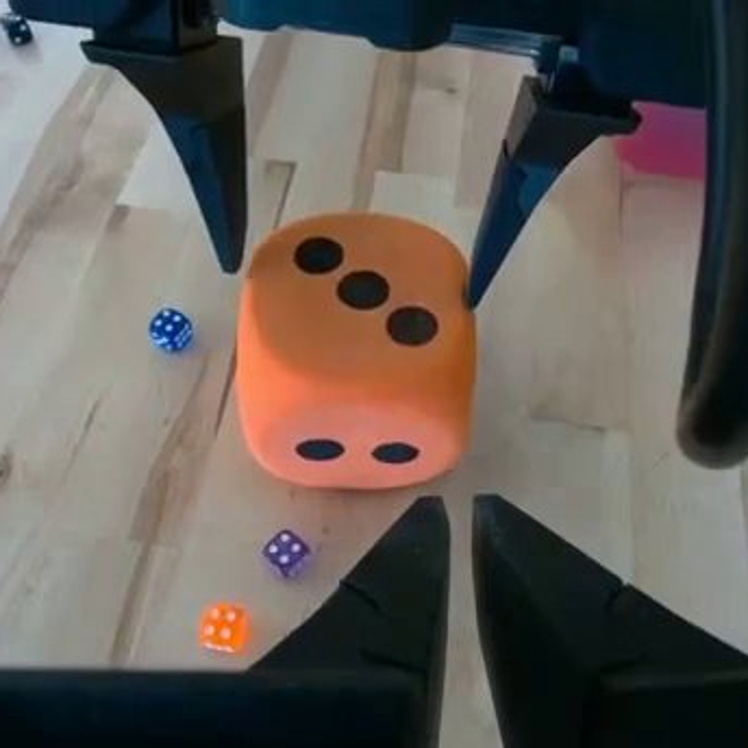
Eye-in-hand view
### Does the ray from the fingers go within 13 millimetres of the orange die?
No

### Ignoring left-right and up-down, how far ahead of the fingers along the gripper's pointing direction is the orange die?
115 millimetres

